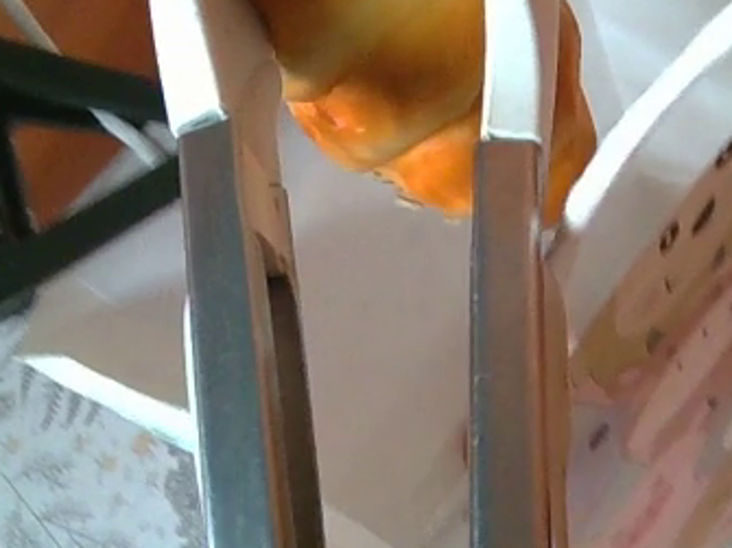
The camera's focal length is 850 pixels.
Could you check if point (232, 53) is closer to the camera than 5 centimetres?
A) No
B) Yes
A) No
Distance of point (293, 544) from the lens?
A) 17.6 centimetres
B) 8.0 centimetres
B) 8.0 centimetres
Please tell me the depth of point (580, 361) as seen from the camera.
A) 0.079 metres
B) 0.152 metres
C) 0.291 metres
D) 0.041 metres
B) 0.152 metres
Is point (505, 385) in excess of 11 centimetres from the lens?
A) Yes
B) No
B) No
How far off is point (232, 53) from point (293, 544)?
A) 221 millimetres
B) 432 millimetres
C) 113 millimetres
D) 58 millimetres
D) 58 millimetres
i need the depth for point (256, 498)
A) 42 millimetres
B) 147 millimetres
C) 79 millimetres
C) 79 millimetres
